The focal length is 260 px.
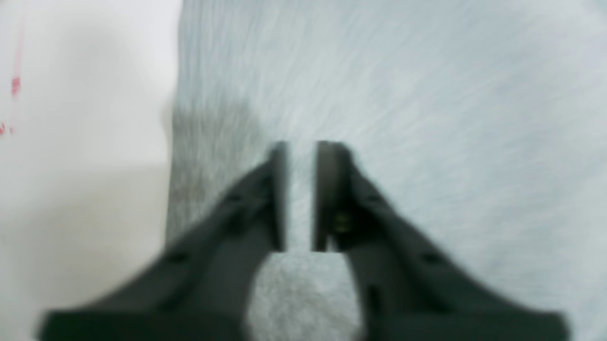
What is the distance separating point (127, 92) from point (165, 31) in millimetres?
49

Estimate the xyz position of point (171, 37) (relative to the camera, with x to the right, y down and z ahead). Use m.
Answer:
(-0.094, -0.093, 0.176)

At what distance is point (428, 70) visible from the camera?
0.190m

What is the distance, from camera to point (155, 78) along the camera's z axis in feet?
0.569

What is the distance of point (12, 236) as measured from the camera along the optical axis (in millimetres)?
164

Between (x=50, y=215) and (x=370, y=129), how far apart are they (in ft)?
0.731

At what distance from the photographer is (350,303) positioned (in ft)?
0.583

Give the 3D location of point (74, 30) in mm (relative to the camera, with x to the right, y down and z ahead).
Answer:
(-155, -95, 168)

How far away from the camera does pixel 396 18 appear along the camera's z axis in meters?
0.188

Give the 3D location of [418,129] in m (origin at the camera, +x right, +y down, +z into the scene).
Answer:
(0.080, -0.032, 0.188)

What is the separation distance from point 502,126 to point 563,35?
87 millimetres

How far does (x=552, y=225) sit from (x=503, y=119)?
8.6 cm

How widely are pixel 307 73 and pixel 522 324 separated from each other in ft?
0.573

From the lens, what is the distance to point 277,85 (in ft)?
0.597

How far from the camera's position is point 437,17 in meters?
0.191

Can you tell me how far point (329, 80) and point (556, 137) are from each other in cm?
17.5

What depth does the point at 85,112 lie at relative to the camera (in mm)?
168

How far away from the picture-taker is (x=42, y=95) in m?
0.166
